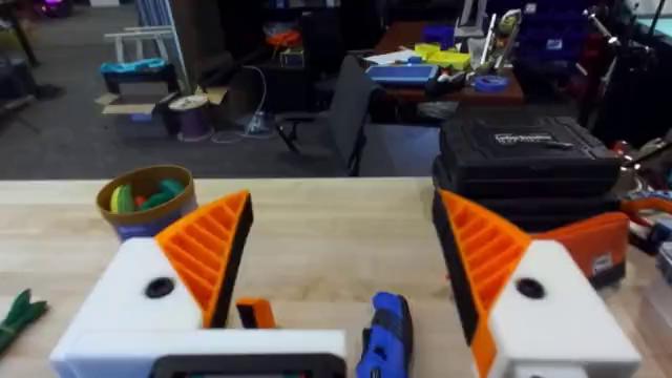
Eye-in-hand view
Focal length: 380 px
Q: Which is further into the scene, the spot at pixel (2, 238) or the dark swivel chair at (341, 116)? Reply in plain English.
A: When the spot at pixel (2, 238) and the dark swivel chair at (341, 116) are compared by camera distance, the farther is the dark swivel chair at (341, 116).
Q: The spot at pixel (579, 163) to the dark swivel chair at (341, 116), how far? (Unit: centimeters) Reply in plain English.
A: The real-world distance between the spot at pixel (579, 163) and the dark swivel chair at (341, 116) is approximately 107 centimeters.
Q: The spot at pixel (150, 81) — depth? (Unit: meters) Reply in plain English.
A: The spot at pixel (150, 81) sits 3.21 meters from the camera.
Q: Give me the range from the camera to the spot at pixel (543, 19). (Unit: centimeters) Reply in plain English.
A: The spot at pixel (543, 19) sits 328 centimeters from the camera.
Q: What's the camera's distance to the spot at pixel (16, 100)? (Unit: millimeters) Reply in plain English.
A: The estimated depth of the spot at pixel (16, 100) from the camera is 4021 millimeters.
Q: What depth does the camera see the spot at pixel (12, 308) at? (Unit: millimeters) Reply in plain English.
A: The estimated depth of the spot at pixel (12, 308) from the camera is 490 millimeters.
